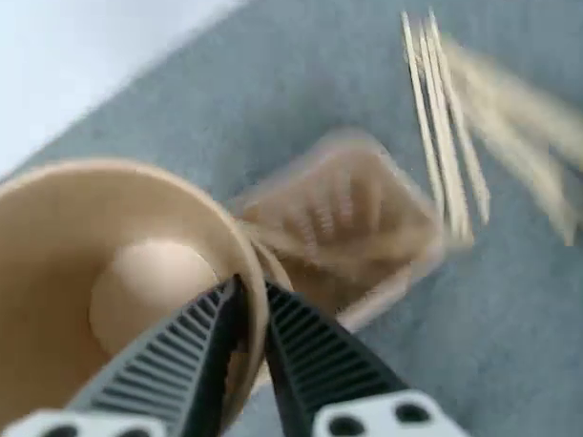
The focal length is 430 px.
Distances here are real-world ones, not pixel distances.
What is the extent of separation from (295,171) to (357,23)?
0.495 feet

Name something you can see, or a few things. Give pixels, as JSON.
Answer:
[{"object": "tan paper cup", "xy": [89, 272]}]

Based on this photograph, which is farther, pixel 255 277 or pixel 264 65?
pixel 264 65

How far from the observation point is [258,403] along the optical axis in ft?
1.108

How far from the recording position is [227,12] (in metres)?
0.421

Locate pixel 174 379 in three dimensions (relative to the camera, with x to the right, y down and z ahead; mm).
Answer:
(-23, 32, 86)

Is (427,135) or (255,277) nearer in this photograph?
(255,277)

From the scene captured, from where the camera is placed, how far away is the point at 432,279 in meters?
0.323

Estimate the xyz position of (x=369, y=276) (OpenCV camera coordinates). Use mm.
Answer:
(60, 44, 338)

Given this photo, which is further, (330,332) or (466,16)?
(466,16)

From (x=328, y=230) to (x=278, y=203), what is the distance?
4.9 cm

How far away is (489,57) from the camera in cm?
35.5

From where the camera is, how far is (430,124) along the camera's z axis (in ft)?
1.160

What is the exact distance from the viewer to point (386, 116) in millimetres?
363

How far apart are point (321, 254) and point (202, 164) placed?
0.460ft

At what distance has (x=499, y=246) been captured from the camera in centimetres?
31.6

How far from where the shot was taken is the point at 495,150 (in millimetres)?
336

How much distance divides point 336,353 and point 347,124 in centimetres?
29.7
